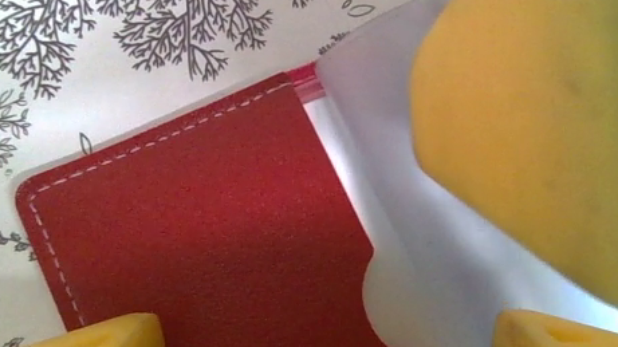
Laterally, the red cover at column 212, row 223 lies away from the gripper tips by 0.023 meters left.
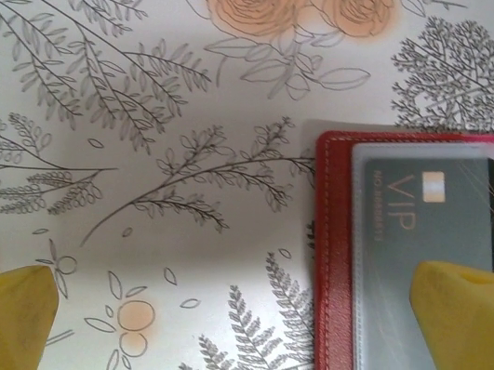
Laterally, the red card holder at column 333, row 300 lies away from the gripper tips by 0.036 meters right.
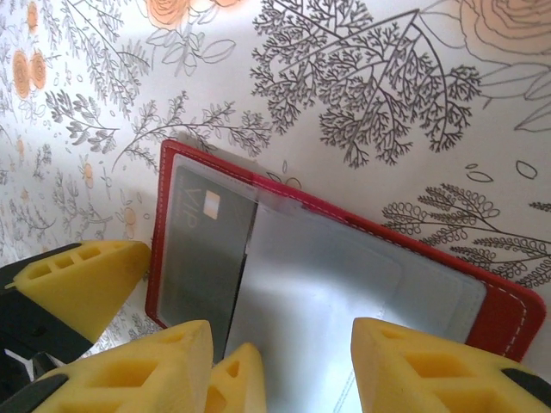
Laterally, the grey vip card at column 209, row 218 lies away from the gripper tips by 0.031 meters left.
